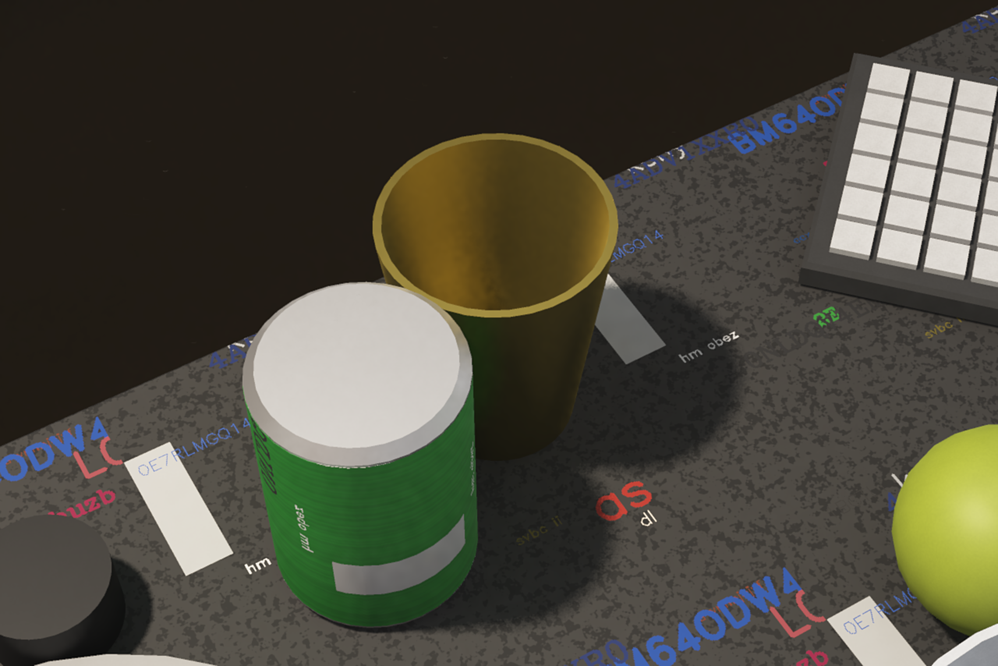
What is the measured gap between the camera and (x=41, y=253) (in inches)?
34.40

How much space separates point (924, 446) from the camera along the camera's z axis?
0.693 m

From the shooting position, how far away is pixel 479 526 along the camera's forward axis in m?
0.673

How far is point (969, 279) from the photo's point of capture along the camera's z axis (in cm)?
72.6

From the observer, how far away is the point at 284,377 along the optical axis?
0.578 m

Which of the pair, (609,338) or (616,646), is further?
(609,338)

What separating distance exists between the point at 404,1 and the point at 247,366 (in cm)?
34.6

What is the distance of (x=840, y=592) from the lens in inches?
25.75

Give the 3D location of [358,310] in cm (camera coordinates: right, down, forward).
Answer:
(-4.6, -0.7, 59.5)

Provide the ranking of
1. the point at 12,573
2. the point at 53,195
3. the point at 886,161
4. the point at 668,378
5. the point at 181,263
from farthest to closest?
the point at 181,263 → the point at 53,195 → the point at 886,161 → the point at 668,378 → the point at 12,573

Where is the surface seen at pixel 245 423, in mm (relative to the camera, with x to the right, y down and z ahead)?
(-98, 35, 702)

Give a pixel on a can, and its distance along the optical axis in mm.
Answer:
[366, 451], 562 mm

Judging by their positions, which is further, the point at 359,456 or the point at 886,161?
the point at 886,161

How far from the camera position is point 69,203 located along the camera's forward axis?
86.0 centimetres

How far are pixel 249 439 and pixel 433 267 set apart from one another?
0.321ft

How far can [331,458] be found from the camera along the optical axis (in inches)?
22.13

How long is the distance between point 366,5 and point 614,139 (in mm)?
226

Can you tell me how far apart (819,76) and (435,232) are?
0.507 metres
